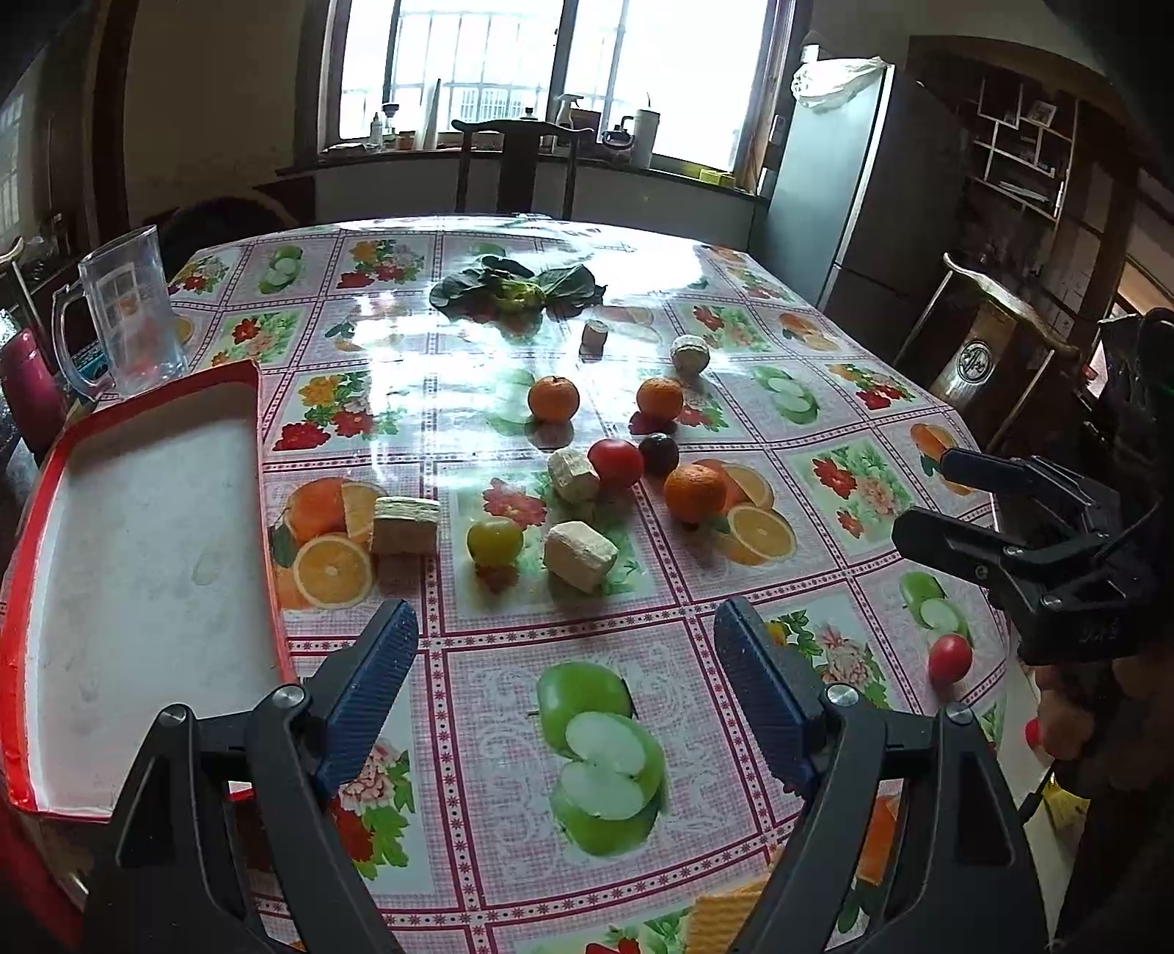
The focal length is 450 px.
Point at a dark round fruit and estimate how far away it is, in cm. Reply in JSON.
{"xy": [658, 448], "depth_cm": 27.8}
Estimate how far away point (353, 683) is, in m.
0.078
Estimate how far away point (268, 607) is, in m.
0.180
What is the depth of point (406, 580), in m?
0.209
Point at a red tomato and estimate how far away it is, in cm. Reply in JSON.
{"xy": [617, 461], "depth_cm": 25.8}
